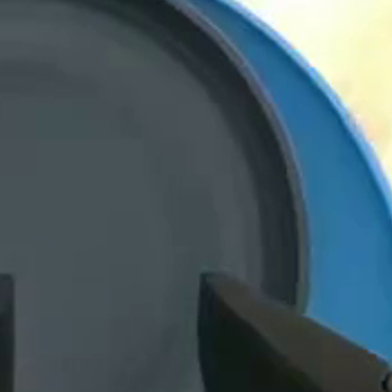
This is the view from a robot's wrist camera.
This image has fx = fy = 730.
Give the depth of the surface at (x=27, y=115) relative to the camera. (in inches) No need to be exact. 10 in
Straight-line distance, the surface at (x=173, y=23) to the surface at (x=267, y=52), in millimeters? 31 mm
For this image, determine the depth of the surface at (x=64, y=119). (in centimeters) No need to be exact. 24 cm
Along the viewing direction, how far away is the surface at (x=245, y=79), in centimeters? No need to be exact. 23 cm
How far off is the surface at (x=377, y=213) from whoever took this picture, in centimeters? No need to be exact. 23 cm
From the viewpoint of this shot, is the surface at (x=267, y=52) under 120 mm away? nope
